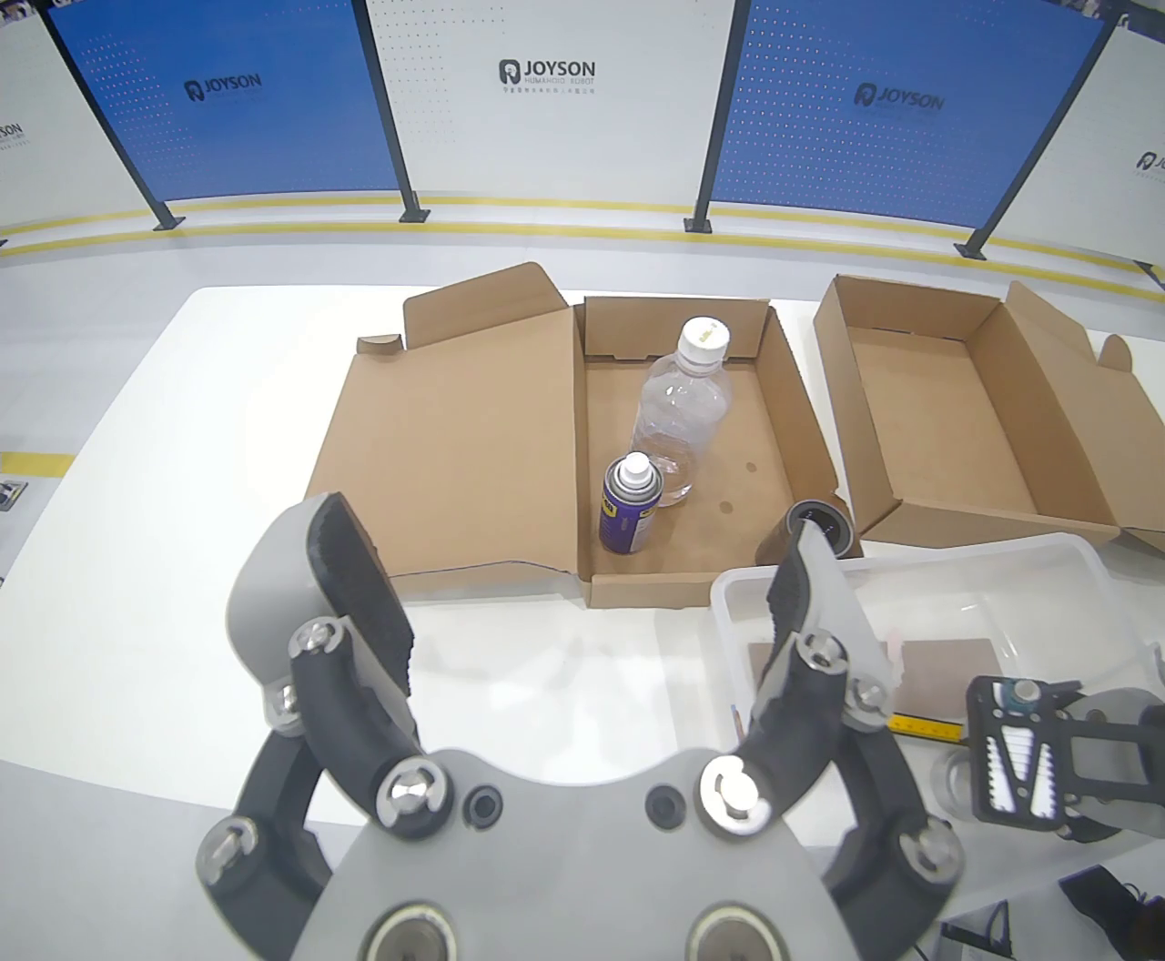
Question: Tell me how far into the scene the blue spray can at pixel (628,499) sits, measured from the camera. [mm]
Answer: 316 mm.

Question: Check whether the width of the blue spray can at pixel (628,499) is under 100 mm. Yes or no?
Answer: Yes.

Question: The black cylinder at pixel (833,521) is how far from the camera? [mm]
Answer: 336 mm.

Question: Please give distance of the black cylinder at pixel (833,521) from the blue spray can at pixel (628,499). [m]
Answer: 0.165 m.

